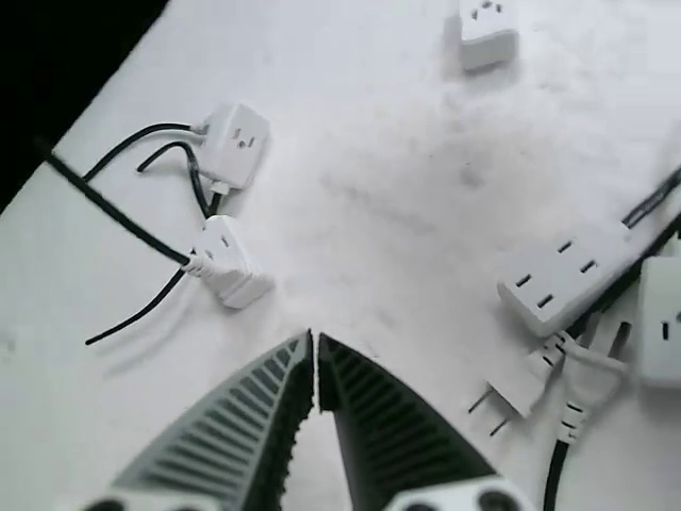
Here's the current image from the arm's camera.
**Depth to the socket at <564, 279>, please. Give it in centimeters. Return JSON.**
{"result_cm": 19.3}

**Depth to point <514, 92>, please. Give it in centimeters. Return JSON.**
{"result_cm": 24.8}

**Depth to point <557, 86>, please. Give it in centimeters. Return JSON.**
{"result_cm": 23.9}

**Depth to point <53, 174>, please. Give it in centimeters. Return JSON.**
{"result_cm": 41.2}

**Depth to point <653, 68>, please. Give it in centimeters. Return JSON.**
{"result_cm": 22.1}

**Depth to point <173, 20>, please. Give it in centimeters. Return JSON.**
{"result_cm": 40.2}

